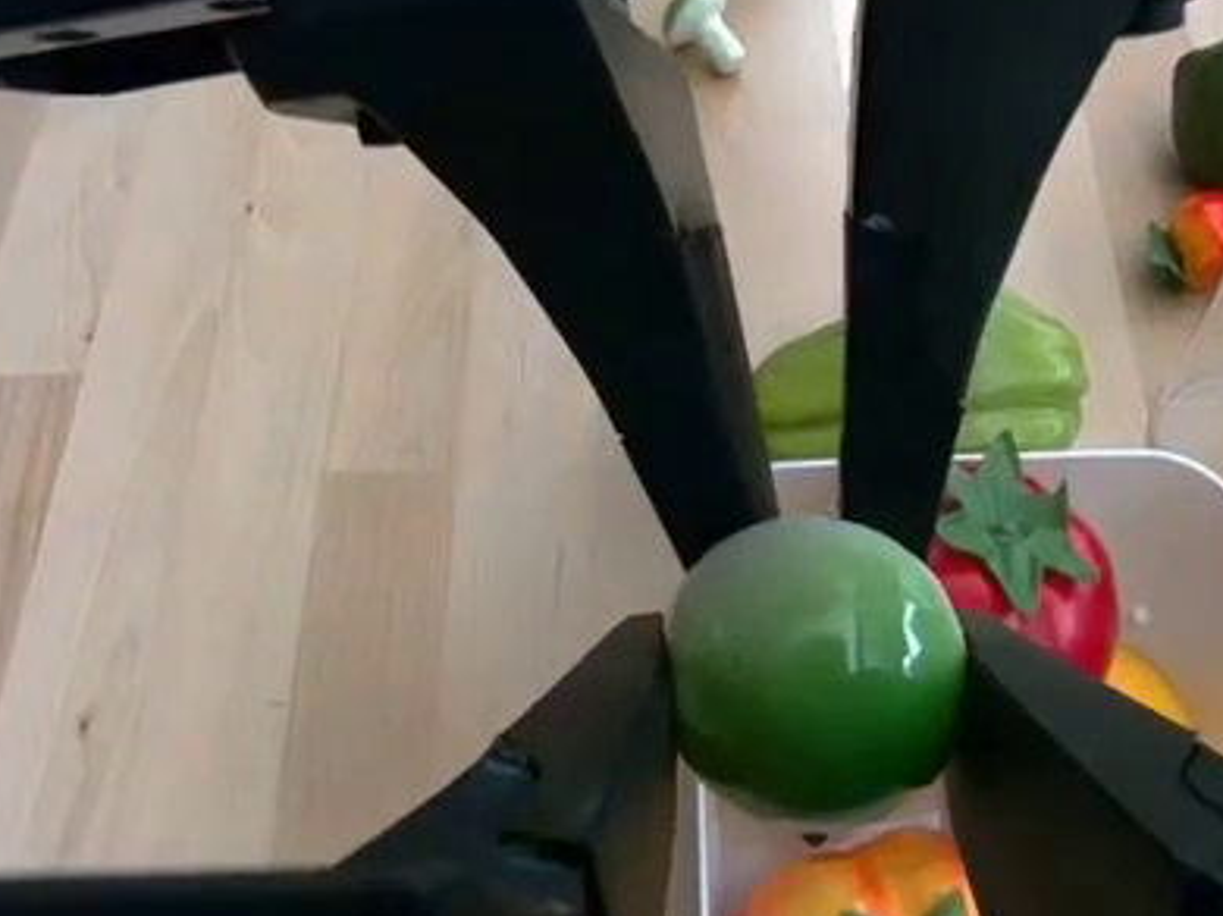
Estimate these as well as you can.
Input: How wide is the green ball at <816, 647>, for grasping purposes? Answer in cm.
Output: 2.7
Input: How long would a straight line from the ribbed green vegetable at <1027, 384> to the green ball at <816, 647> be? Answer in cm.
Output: 22.1
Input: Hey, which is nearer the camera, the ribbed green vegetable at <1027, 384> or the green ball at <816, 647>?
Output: green ball
